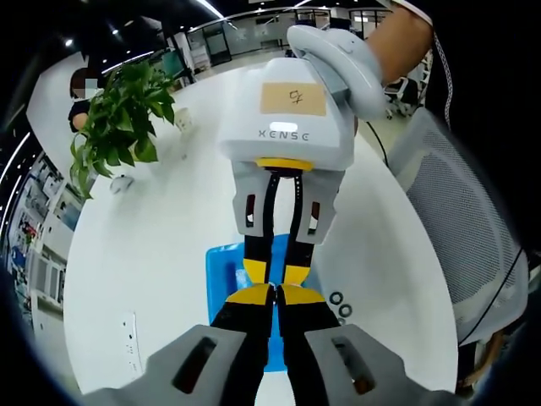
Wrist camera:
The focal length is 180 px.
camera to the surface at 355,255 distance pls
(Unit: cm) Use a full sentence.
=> The range from the camera to the surface at 355,255 is 24.0 cm.
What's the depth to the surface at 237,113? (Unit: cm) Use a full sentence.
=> The distance from the camera to the surface at 237,113 is 6.5 cm.
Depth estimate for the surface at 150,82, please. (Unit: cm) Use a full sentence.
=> The surface at 150,82 sits 28.9 cm from the camera.
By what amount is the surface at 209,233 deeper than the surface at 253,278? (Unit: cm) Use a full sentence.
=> Behind the surface at 253,278, at a greater camera distance, sits the surface at 209,233, by 15.5 cm.
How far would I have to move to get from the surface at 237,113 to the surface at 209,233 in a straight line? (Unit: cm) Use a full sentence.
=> The estimated distance from the surface at 209,233 to the surface at 237,113 is 27.6 cm.
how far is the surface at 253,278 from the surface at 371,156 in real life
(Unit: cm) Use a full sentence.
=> A string stretched from the surface at 371,156 to the surface at 253,278 would measure 35.5 cm.
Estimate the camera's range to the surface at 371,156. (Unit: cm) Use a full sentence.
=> The surface at 371,156 sits 34.8 cm from the camera.
